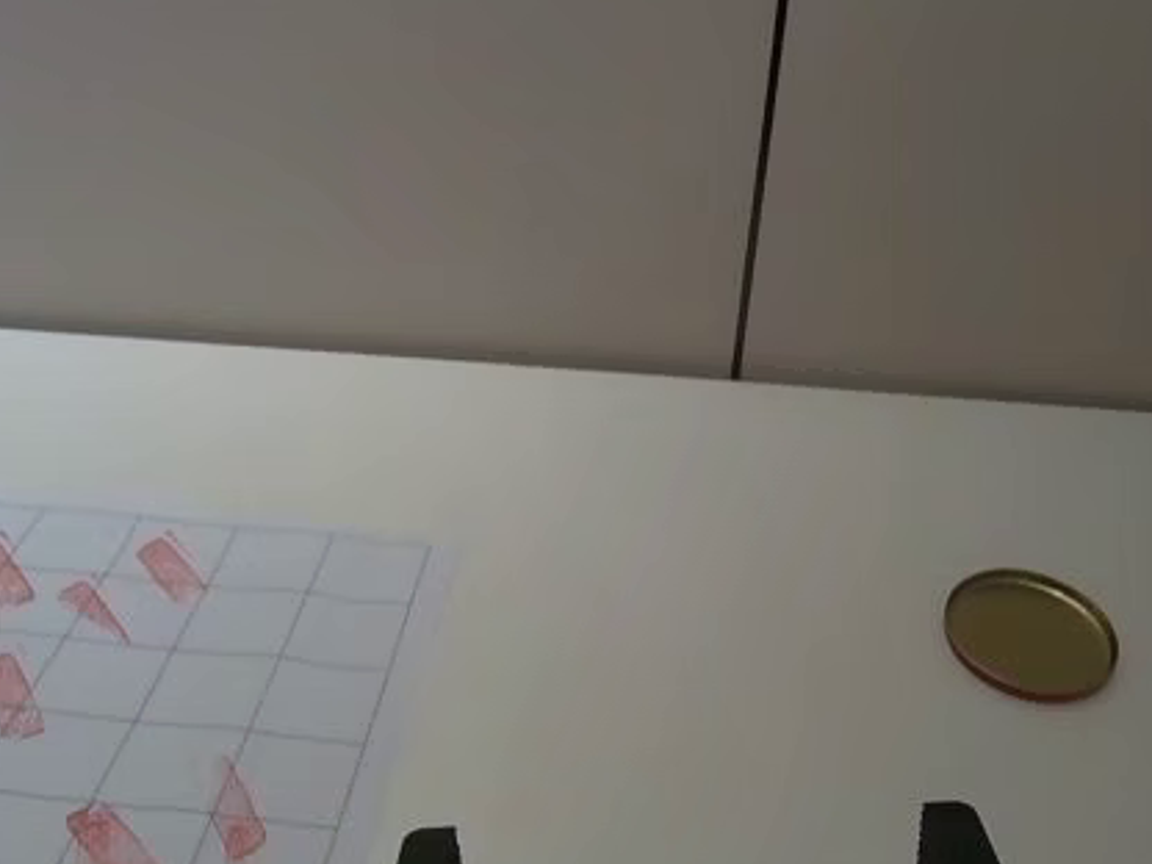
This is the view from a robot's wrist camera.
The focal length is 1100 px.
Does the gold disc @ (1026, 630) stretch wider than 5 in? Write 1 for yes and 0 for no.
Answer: 0
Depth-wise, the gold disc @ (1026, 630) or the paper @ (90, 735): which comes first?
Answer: the paper
